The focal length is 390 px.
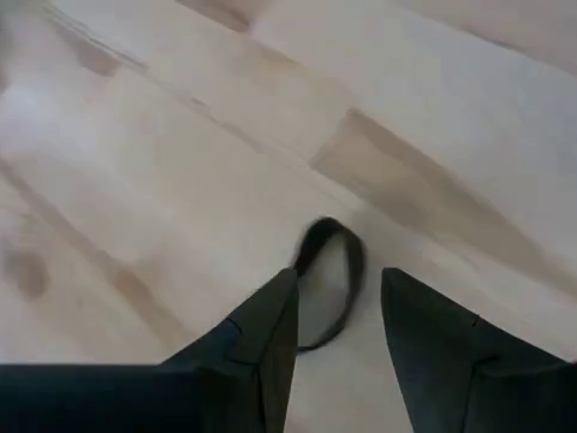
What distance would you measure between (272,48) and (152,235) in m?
0.103

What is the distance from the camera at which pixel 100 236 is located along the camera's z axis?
0.615 feet

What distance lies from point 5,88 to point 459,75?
25.2cm

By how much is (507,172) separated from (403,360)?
3.44 inches

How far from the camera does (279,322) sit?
7.2cm

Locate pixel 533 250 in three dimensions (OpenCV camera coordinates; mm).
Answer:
(83, 12, 128)

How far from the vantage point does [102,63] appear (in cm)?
21.8

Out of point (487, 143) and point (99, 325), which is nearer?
point (487, 143)

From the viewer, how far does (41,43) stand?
239mm

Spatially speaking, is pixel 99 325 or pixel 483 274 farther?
pixel 99 325

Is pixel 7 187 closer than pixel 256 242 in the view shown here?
No

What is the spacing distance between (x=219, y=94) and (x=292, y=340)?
0.443ft

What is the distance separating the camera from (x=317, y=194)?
0.158 m

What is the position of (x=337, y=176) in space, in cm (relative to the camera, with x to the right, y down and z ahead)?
(2.0, -1.6, 15.7)

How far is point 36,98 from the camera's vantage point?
22.7 centimetres

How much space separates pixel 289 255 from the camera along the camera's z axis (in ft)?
0.509

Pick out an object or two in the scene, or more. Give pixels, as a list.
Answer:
- black rubber band (334, 279)

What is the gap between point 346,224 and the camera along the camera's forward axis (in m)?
0.151
